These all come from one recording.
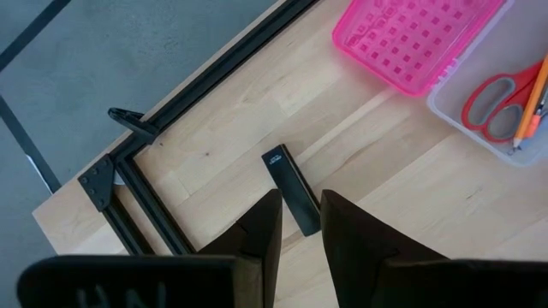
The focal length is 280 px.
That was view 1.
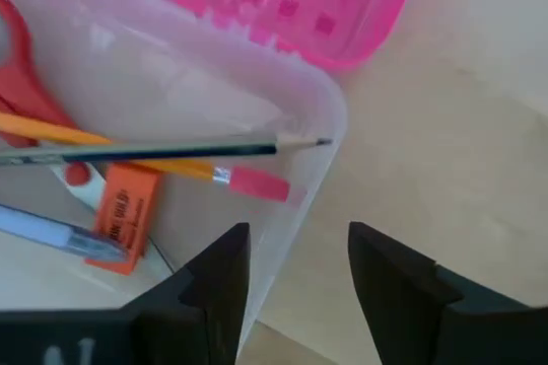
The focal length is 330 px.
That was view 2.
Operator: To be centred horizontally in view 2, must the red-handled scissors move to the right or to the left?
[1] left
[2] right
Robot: 2
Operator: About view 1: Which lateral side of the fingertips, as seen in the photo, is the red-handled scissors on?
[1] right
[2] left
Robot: 1
